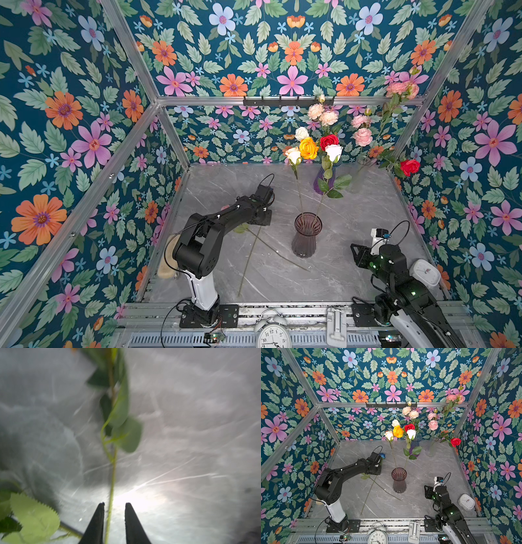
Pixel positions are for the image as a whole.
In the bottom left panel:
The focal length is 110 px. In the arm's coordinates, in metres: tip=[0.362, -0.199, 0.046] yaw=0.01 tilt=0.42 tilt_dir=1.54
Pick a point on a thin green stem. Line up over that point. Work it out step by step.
Thin green stem: at (112, 480)
Where the gripper would land: (113, 492)
Gap right in the image ≈ -0.001 m
Gap up in the image ≈ 0.013 m
Image right, in the arm's axes = (cos(yaw), sin(yaw)) = (cos(0.01), sin(0.01)) = (1.000, 0.010)
Image up, in the arm's axes = (-sin(yaw), cos(yaw)) = (-0.010, 1.000)
Move = gap right · image right + gap up · image up = -0.001 · (1.000, 0.010) + 0.013 · (-0.010, 1.000) = (-0.001, 0.013) m
Target = tip + move = (0.362, -0.199) + (-0.001, 0.013) = (0.361, -0.186) m
Distance to move = √((-0.001)² + 0.013²) = 0.013 m
Already lined up (within 0.02 m)? 0.013 < 0.02, so yes
